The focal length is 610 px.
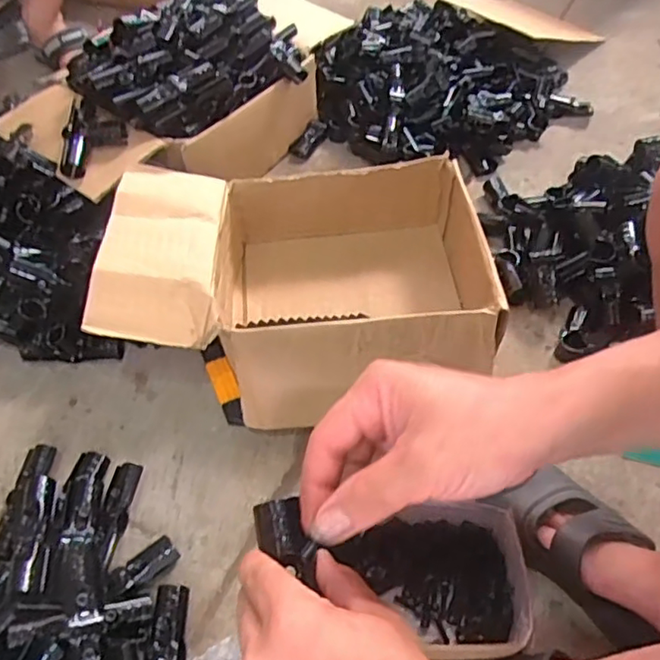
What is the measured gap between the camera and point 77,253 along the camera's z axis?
2.815ft

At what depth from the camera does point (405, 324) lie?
2.268 feet

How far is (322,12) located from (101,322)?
79.0cm

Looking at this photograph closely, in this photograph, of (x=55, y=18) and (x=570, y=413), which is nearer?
(x=570, y=413)

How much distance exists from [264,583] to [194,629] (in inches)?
15.64

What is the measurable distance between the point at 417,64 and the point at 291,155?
279 mm

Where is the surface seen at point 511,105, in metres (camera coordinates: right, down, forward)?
(0.318, -0.392, 1.059)

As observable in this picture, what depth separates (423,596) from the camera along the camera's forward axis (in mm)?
635

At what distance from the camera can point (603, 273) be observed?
81.6 centimetres

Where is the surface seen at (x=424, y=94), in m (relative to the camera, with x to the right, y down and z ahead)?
(0.168, -0.418, 1.074)

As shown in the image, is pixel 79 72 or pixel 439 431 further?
pixel 79 72

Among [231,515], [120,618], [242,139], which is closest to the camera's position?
[120,618]

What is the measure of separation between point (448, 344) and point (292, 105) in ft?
1.850

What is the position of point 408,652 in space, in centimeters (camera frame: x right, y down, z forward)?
(3.5, 14.4, 27.1)

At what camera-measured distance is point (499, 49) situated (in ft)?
3.880

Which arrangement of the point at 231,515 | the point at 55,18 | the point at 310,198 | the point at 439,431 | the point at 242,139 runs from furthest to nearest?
the point at 55,18 > the point at 242,139 > the point at 310,198 > the point at 231,515 > the point at 439,431

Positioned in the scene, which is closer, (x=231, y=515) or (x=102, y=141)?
(x=231, y=515)

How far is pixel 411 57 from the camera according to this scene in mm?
1098

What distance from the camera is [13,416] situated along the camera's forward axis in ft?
2.644

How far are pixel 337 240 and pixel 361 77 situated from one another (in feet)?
1.198

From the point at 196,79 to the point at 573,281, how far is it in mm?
644

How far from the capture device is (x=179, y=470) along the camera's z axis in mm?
746

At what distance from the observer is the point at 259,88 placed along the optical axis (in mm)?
989
